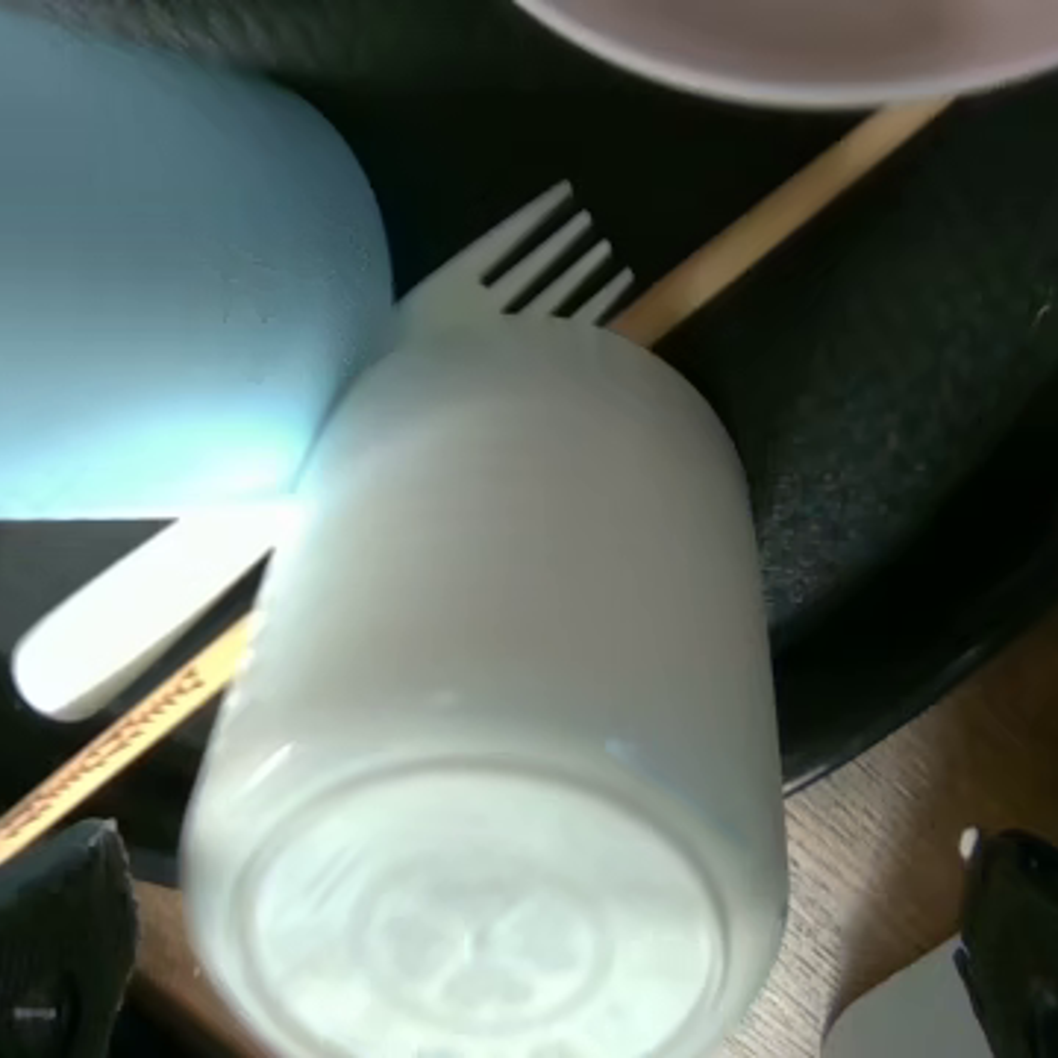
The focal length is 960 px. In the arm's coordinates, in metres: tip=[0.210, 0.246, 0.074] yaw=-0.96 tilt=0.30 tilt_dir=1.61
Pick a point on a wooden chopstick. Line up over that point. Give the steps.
Wooden chopstick: pixel (794, 204)
Spot straight below the gripper: (547, 877)
Error right in the image ≈ 0.017 m
Error up in the image ≈ 0.068 m
Image right, in the arm's axes = (cos(yaw), sin(yaw)) = (cos(-0.96), sin(-0.96)) = (0.574, -0.819)
Image up, in the arm's axes = (-sin(yaw), cos(yaw)) = (0.819, 0.574)
Move = error right × image right + error up × image up = 0.017 × (0.574, -0.819) + 0.068 × (0.819, 0.574) = (0.065, 0.025) m
New position = tip + move = (0.210, 0.246) + (0.065, 0.025) = (0.275, 0.271) m
Length of the move = √(0.065² + 0.025²) = 0.070 m
Lined up already (within 0.02 m)? 0.070 ≥ 0.02, so no
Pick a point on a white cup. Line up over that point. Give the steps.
White cup: pixel (504, 677)
Spot straight below the gripper: (547, 877)
Error right in the image ≈ -0.003 m
Error up in the image ≈ 0.024 m
Image right, in the arm's axes = (cos(yaw), sin(yaw)) = (cos(-0.96), sin(-0.96)) = (0.574, -0.819)
Image up, in the arm's axes = (-sin(yaw), cos(yaw)) = (0.819, 0.574)
Move = error right × image right + error up × image up = -0.003 × (0.574, -0.819) + 0.024 × (0.819, 0.574) = (0.018, 0.016) m
New position = tip + move = (0.210, 0.246) + (0.018, 0.016) = (0.228, 0.262) m
Length of the move = √(0.018² + 0.016²) = 0.024 m
Lined up already (within 0.02 m)? 0.024 ≥ 0.02, so no
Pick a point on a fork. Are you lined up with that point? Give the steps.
Fork: pixel (207, 589)
Spot straight below the gripper: (547, 877)
Error right in the image ≈ -0.091 m
Error up in the image ≈ -0.004 m
Image right, in the arm's axes = (cos(yaw), sin(yaw)) = (cos(-0.96), sin(-0.96)) = (0.574, -0.819)
Image up, in the arm's axes = (-sin(yaw), cos(yaw)) = (0.819, 0.574)
Move = error right × image right + error up × image up = -0.091 × (0.574, -0.819) + (-0.004) × (0.819, 0.574) = (-0.056, 0.072) m
New position = tip + move = (0.210, 0.246) + (-0.056, 0.072) = (0.154, 0.318) m
Length of the move = √((-0.056)² + 0.072²) = 0.091 m
Lined up (within 0.02 m)? 0.091 ≥ 0.02, so no
